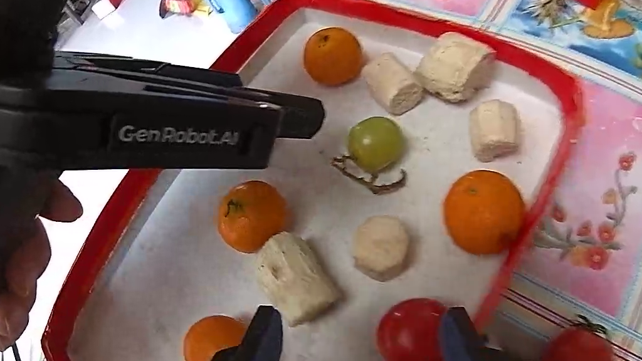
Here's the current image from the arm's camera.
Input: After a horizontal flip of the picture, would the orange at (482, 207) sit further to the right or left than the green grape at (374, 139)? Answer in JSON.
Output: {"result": "left"}
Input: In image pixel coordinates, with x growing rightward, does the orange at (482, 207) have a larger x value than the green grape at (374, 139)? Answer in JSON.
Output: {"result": "yes"}
